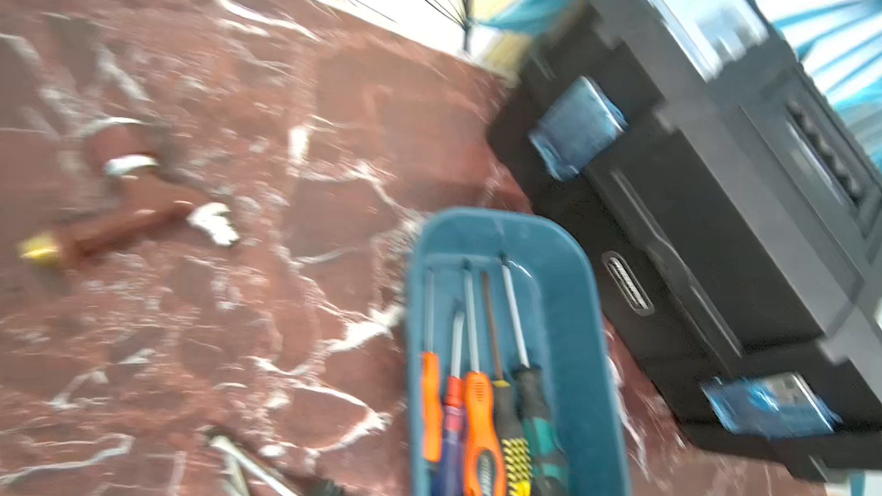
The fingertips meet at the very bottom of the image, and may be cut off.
The brown tap fitting is on the left or the right of the end effector? Answer: left
how much to nudge the hand left or right for the teal-and-black screwdriver located at x=549, y=460 Answer: right by 91 millimeters
Tell me how much farther the gripper must advance to line up with the brown tap fitting. Answer: 204 millimeters
How far must you still advance to be level with the teal-and-black screwdriver located at x=549, y=460? Answer: 155 millimeters
